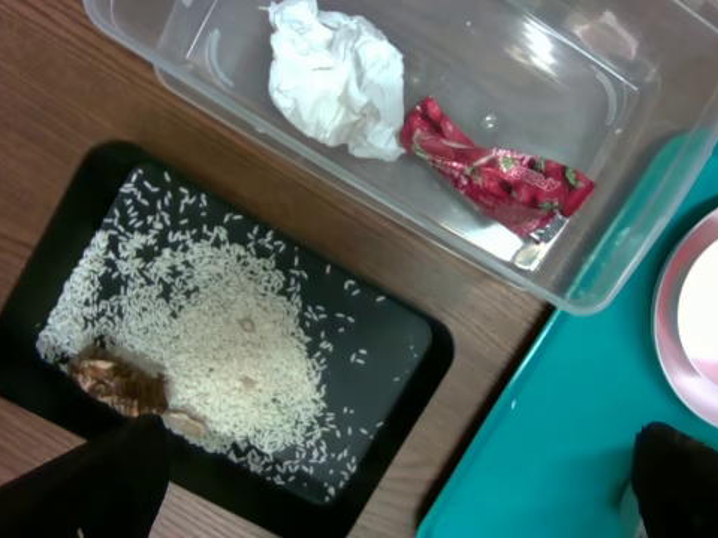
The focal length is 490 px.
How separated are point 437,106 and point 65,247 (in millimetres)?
278

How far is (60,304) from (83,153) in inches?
4.27

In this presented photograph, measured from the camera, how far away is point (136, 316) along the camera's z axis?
36.4 centimetres

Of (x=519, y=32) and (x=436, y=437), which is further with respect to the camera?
(x=436, y=437)

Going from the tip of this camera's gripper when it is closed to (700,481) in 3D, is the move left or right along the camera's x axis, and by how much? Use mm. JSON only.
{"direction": "right", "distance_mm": 45}

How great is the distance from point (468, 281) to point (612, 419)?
158 mm

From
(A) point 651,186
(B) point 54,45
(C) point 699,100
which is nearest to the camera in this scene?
(C) point 699,100

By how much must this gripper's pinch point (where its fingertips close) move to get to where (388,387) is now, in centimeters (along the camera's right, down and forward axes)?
(1.4, 5.5, 27.0)

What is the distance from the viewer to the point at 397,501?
1.229ft

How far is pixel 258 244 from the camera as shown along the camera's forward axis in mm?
357

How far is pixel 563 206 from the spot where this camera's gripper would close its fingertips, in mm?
228

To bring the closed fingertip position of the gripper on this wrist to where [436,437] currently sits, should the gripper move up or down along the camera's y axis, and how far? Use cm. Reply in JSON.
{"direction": "down", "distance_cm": 9.5}

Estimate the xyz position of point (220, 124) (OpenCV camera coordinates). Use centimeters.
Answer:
(-9.6, -10.2, 35.2)

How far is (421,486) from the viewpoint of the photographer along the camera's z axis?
0.373 meters

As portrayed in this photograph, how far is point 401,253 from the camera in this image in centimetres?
35.7

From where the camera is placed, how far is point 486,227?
1.154 ft

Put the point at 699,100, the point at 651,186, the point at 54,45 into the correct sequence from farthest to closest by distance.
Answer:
the point at 54,45 → the point at 651,186 → the point at 699,100

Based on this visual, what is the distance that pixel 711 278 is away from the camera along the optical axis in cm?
34.5

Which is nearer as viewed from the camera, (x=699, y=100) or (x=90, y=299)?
(x=699, y=100)

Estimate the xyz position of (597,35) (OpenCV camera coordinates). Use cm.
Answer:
(17.2, -16.9, 33.3)

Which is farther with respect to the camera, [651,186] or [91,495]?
[651,186]

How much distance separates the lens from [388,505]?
375 mm

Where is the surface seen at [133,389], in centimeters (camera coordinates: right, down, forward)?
(-15.7, 8.5, 35.6)

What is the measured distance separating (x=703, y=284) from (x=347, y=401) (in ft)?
0.935

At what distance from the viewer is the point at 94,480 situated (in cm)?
7.7

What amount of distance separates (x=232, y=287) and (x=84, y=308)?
0.107m

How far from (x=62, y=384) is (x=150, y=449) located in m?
0.331
